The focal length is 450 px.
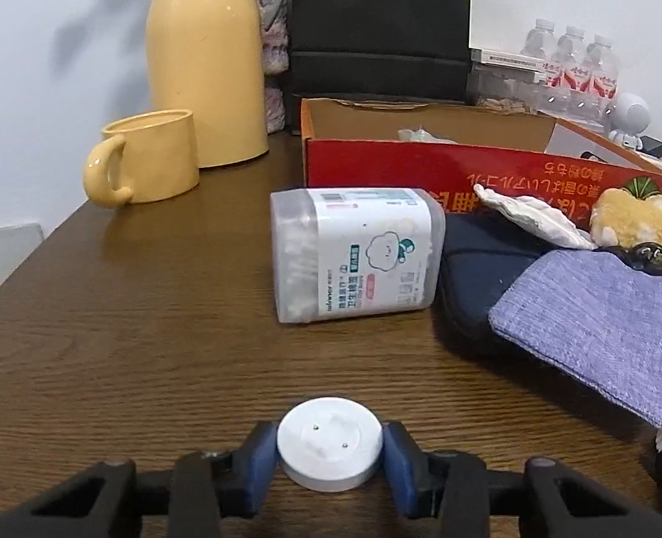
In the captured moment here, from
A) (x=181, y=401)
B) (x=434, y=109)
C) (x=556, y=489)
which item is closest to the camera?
(x=556, y=489)

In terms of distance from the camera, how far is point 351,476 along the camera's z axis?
0.457 ft

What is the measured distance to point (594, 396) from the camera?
0.185m

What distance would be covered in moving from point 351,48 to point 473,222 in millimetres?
423

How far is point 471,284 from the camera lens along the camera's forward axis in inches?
8.79

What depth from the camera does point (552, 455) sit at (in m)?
0.157

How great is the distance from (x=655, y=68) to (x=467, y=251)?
818mm

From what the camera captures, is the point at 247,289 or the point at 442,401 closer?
the point at 442,401

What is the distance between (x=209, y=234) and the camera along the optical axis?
0.339m

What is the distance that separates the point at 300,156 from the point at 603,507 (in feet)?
1.655

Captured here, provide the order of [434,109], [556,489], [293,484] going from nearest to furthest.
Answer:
1. [556,489]
2. [293,484]
3. [434,109]

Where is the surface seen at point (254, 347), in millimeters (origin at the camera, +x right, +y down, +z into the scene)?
(-38, 39, 220)

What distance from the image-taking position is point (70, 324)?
9.38 inches

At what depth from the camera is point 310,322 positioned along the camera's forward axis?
0.779ft

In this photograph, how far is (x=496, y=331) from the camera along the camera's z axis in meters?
0.184

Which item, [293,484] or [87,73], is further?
[87,73]

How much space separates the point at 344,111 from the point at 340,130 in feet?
0.083

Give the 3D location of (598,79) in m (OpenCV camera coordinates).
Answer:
(0.470, -0.354, 0.643)

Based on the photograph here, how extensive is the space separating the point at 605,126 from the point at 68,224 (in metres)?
0.854

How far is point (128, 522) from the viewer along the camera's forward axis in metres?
0.075

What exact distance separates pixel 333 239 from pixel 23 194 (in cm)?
88.3

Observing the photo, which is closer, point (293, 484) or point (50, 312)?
point (293, 484)

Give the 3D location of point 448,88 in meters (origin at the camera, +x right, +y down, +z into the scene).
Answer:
(0.170, -0.271, 0.609)
